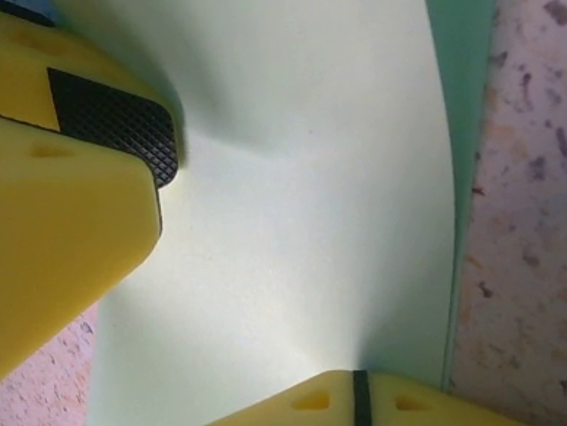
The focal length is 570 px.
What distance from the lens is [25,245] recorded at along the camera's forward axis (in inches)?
2.84

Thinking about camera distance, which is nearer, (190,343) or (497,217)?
(497,217)

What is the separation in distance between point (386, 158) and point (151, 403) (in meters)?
0.114

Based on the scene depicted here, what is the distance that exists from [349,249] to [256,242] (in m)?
0.022

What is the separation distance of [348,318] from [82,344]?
0.121 m

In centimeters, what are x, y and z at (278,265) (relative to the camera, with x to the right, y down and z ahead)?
(-0.1, 0.9, 9.9)

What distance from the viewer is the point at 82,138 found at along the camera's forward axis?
108 millimetres

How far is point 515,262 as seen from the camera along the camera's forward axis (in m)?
0.066

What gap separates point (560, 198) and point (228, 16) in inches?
2.16

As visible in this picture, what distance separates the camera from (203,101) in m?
0.099

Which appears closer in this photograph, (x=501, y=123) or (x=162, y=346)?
(x=501, y=123)

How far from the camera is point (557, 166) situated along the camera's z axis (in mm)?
59

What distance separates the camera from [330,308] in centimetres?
9.2

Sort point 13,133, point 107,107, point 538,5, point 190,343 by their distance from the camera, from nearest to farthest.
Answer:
point 538,5 < point 13,133 < point 107,107 < point 190,343

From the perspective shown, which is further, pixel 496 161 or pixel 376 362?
pixel 376 362

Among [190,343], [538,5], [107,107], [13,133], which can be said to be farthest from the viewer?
[190,343]

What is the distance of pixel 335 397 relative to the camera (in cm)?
8.0

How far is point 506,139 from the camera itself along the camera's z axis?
0.062 metres

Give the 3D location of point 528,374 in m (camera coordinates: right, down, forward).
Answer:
(0.031, 0.021, 0.070)

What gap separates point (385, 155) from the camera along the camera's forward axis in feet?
0.243

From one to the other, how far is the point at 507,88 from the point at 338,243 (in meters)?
0.036

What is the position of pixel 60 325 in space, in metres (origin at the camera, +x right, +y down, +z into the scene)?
(-0.029, 0.015, 0.080)

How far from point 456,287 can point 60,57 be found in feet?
0.266
